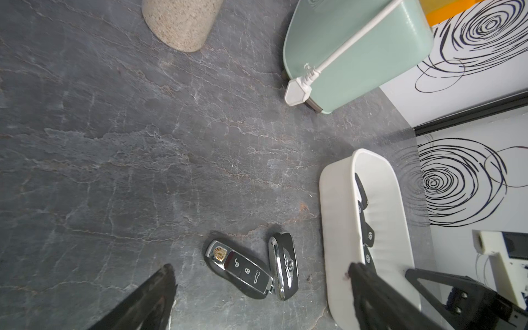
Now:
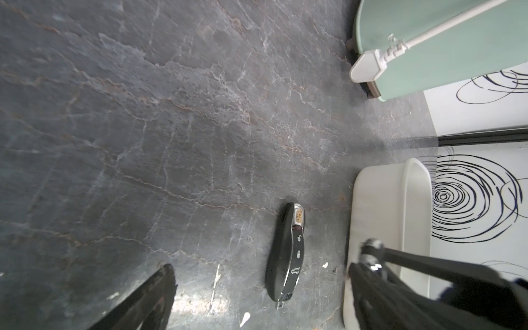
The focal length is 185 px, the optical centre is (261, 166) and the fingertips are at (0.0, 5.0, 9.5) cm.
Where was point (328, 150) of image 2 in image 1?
[279, 167]
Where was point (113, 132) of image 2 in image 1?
[61, 198]
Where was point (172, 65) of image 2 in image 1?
[109, 135]
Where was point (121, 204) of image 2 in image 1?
[72, 253]
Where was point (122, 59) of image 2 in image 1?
[65, 142]
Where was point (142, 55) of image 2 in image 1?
[82, 135]
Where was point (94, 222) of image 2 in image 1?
[48, 273]
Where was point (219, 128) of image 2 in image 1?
[159, 173]
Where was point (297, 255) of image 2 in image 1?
[245, 272]
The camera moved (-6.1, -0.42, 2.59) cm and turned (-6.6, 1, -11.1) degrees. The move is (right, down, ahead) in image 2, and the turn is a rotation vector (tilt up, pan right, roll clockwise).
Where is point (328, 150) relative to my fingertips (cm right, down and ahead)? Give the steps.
Same point in image 1: (279, 167)
Lens distortion: small
With the camera's turn undone = (279, 167) rotated by (6.6, -1, 11.1) degrees = (277, 149)
Disparity in x = 277 - 328 = -51 px
Pixels from centre = 277 - 261 = 16 px
Depth = (focal length * move right - pixels from centre * move ahead) / disparity = (185 * (-6.1) - 16 * 2.59) / (-51) = (-1128.5 - 41.44) / (-51) = -1169.94 / (-51) = 22.9 cm
Right of the camera = (x - centre x) * depth / focal length = (328 - 261) * 22.9 / 185 = 8.3 cm
Down from the camera = (y - centre y) * depth / focal length = (150 - 166) * 22.9 / 185 = -2.0 cm
From the fingertips = (right, down, depth) - fingertips = (8.3, -2.0, 22.9) - (0.0, 5.0, 9.5) = (8.3, -7.0, 13.4) cm
Is that point where the fingertips would close? no
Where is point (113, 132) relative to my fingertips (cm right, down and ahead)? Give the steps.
Same point in image 1: (61, 198)
Lens distortion: small
With the camera's turn undone = (61, 198) rotated by (6.6, -1, 11.1) degrees = (54, 137)
Disparity in x = 54 - 113 = -59 px
Pixels from centre = 54 - 261 = -207 px
Depth = (focal length * move right - pixels from centre * move ahead) / disparity = (185 * (-6.1) - (-207) * 2.59) / (-59) = (-1128.5 - (-536.13)) / (-59) = -592.37 / (-59) = 10.0 cm
Right of the camera = (x - centre x) * depth / focal length = (113 - 261) * 10.0 / 185 = -8.0 cm
Down from the camera = (y - centre y) * depth / focal length = (132 - 166) * 10.0 / 185 = -1.8 cm
From the fingertips = (right, down, depth) - fingertips = (-8.0, -1.8, 10.0) - (0.0, 5.0, 9.5) = (-8.0, -6.8, 0.5) cm
Is that point where the fingertips would close? no
